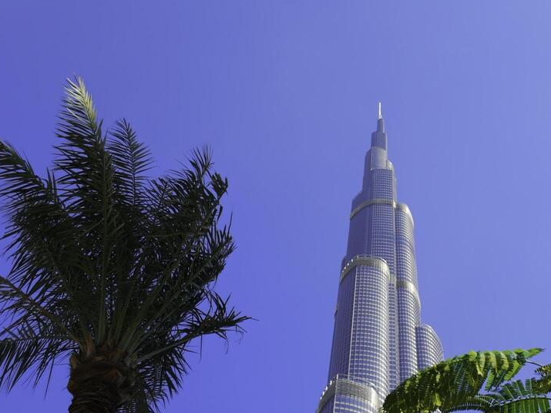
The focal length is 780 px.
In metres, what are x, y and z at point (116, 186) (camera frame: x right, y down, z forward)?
(-2.76, -0.36, 14.37)

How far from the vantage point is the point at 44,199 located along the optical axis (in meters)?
13.8

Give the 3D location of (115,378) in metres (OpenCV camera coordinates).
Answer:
(-2.26, 2.49, 11.79)

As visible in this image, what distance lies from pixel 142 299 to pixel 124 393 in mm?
1903

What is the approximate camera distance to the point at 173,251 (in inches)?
549

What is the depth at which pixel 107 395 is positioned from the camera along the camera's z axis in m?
11.5

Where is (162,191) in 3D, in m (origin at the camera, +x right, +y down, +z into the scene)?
(-2.02, -0.28, 14.61)

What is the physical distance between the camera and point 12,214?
13966mm

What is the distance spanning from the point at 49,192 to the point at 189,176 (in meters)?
2.35

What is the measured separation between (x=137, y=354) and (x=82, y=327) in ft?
3.22

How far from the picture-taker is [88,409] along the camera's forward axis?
11085mm

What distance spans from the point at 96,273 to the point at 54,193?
5.53ft

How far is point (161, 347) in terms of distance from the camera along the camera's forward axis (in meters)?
13.8

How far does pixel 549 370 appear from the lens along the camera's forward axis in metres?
5.17

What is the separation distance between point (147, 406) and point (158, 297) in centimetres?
221

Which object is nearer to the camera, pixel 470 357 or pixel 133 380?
pixel 470 357

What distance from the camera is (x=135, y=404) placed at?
1423 centimetres

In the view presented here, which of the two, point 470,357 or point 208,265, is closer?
point 470,357

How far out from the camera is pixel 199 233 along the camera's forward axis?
46.2ft

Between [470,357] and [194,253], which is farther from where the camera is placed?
[194,253]

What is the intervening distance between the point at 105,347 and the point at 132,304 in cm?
120
